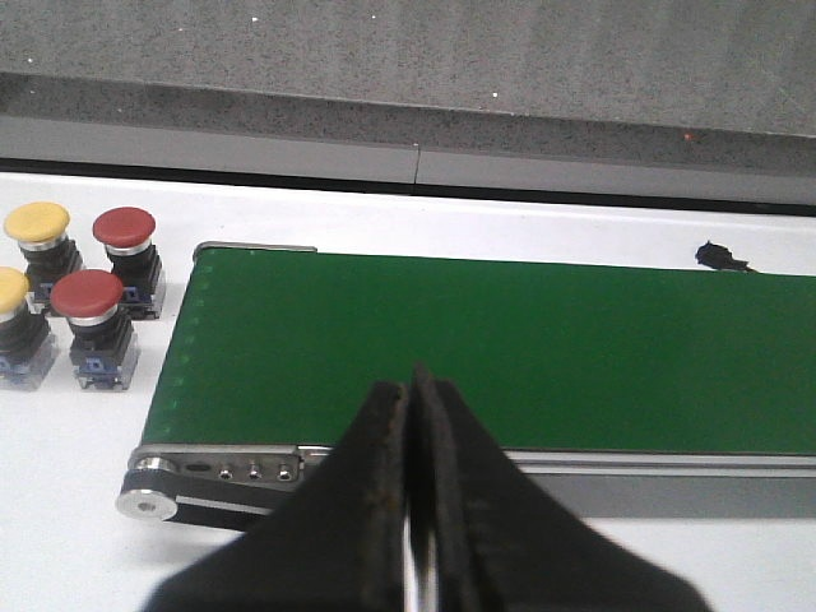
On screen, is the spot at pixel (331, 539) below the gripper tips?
Yes.
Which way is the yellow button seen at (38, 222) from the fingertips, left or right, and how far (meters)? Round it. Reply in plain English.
Close to 0.23 m left.
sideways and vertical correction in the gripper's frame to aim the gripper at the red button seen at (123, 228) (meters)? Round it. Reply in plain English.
It's 0.18 m left and 0.04 m down.
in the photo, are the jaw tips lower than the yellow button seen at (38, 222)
Yes.
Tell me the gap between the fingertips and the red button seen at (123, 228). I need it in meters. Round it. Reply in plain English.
I estimate 0.36 m.
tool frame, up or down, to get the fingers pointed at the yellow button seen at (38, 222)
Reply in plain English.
Shift down.
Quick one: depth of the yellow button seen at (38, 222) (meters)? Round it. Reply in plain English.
0.41 m.
